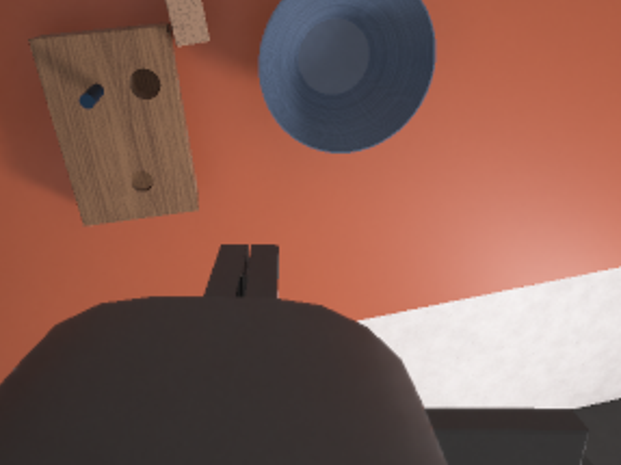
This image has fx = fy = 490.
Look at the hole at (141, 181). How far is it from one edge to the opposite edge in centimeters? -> 2.2
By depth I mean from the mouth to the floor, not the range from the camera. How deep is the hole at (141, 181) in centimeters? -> 0.8
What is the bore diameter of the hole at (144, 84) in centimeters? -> 2.8
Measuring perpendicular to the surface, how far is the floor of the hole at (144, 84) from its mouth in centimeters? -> 2.9
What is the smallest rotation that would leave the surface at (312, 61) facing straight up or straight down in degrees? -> 0
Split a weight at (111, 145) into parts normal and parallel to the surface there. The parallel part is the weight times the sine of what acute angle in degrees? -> 0
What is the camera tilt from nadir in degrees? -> 30
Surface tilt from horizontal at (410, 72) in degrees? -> 52
